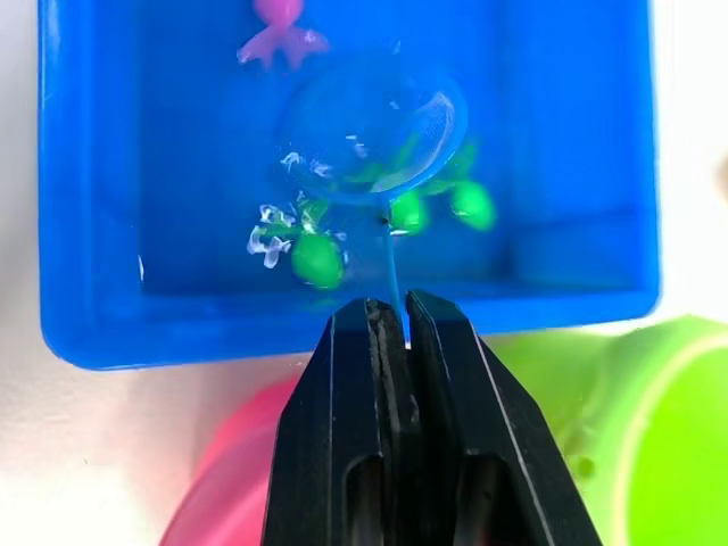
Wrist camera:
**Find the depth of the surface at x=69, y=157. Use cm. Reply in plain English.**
Seen from the camera, the surface at x=69, y=157 lies at a depth of 10 centimetres.

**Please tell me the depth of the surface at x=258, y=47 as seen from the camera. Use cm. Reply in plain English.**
In this image, the depth of the surface at x=258, y=47 is roughly 17 centimetres.

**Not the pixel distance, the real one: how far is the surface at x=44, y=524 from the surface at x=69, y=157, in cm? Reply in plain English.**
As the crow flies, the surface at x=44, y=524 to the surface at x=69, y=157 is 14 centimetres.

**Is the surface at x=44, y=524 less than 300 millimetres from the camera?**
Yes

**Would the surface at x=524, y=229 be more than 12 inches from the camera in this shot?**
No

